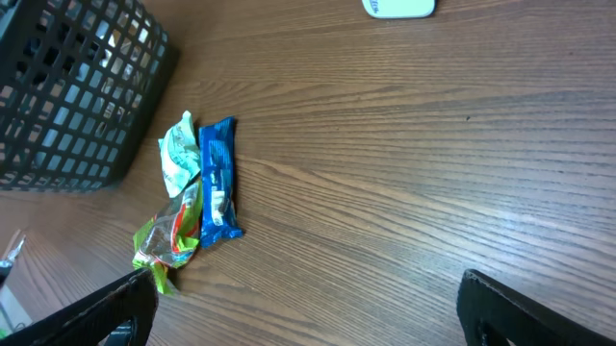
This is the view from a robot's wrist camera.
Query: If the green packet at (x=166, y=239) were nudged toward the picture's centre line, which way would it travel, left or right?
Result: Right.
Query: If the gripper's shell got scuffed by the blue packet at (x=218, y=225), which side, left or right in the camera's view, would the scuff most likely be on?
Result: Left.
